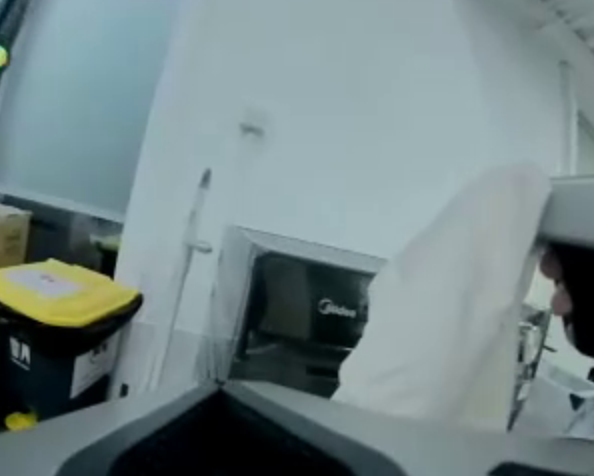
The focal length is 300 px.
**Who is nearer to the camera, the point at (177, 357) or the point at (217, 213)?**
The point at (177, 357), it seems.

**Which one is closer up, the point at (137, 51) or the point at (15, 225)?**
That's the point at (15, 225).

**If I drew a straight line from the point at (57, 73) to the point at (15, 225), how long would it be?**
~812 millimeters

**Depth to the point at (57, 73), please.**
1043 millimeters, roughly.

